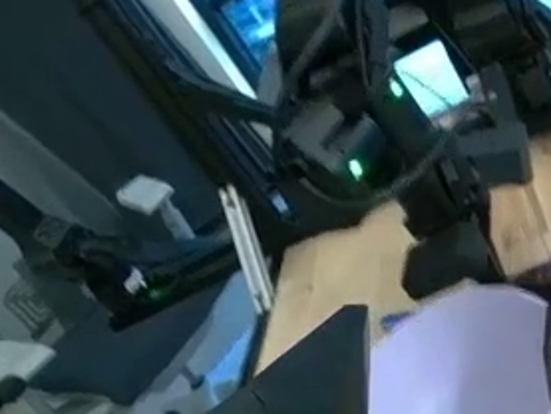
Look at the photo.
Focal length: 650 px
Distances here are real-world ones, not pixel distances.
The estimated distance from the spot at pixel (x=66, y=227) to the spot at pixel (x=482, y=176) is 0.576 metres.
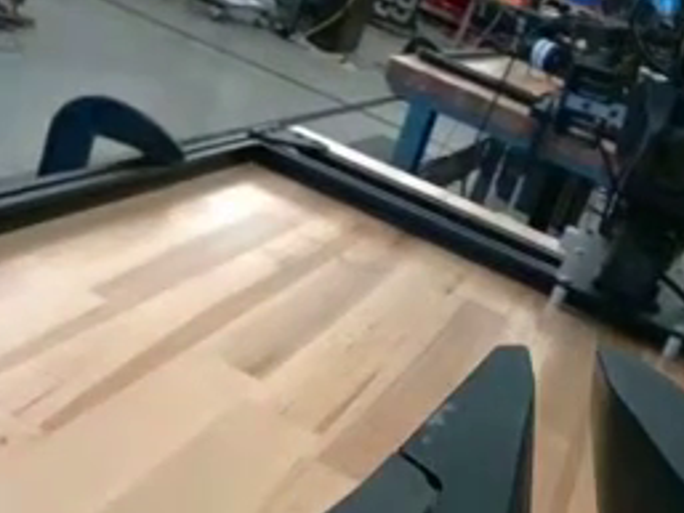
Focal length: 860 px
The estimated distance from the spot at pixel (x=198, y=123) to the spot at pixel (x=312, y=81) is 1.284 metres.
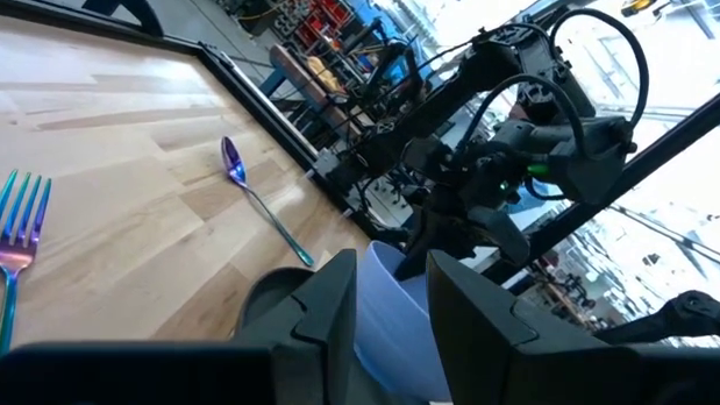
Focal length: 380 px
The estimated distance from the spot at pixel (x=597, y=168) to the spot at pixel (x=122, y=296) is 0.408 metres.
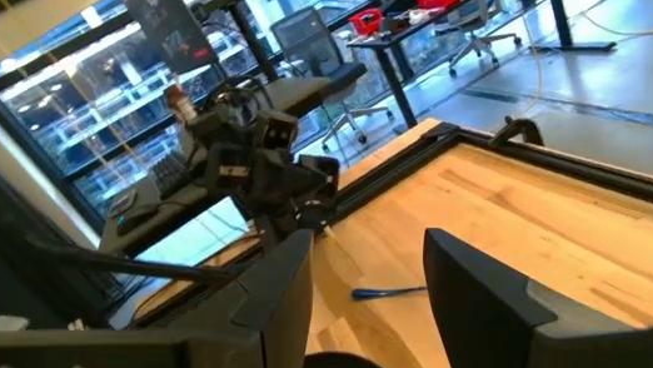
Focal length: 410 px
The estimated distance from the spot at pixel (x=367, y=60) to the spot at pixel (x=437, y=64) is 0.767 metres.
